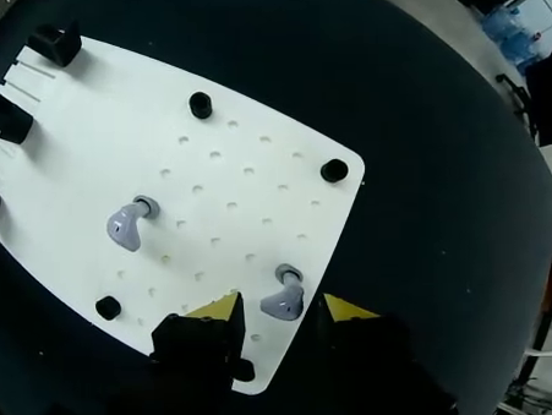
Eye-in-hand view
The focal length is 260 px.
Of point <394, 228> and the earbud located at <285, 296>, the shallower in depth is the earbud located at <285, 296>.
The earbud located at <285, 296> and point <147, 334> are 84 mm apart.
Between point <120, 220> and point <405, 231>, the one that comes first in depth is point <120, 220>.
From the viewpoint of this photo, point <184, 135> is 129 mm away.
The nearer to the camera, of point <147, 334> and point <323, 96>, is point <147, 334>.
